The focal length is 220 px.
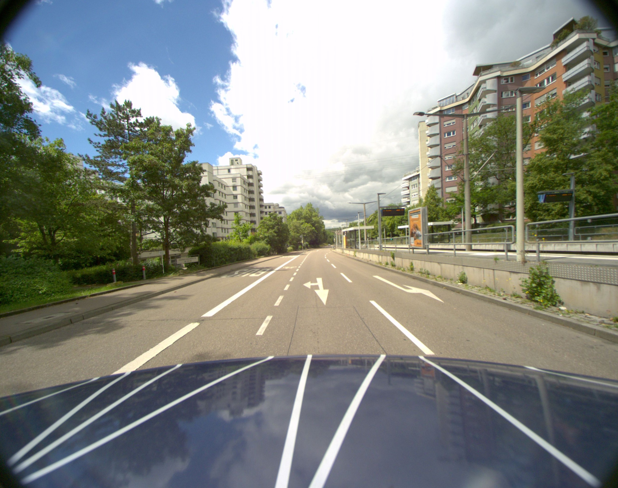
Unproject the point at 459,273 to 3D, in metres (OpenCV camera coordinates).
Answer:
(4.93, 0.90, 7.16)

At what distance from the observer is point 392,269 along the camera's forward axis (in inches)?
496

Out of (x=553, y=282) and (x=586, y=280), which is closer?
(x=586, y=280)

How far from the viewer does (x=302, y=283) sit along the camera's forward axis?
32.1 ft

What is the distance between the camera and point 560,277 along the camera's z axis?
167 inches

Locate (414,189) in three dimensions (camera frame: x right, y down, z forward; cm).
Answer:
(3686, -2002, 7637)

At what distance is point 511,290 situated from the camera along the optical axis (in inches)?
208

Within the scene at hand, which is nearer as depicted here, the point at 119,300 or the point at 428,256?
the point at 119,300

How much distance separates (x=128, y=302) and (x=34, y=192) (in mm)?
10104

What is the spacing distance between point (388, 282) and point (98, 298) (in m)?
10.8

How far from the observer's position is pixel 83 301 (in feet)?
23.1

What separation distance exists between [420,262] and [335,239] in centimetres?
4503

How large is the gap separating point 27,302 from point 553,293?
1432 cm

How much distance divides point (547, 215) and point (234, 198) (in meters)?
70.5

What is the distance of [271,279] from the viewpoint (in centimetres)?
1116

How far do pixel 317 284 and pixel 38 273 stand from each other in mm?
10511

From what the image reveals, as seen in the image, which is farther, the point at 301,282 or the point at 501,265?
the point at 301,282

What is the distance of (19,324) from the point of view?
5116mm

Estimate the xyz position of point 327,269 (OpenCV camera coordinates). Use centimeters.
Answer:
(115, 158, 1485)

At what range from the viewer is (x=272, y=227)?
1512 inches

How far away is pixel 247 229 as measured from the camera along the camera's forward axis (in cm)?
3680

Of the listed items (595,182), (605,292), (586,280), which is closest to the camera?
(605,292)

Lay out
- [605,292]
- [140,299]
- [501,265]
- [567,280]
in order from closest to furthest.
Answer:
[605,292] < [567,280] < [501,265] < [140,299]
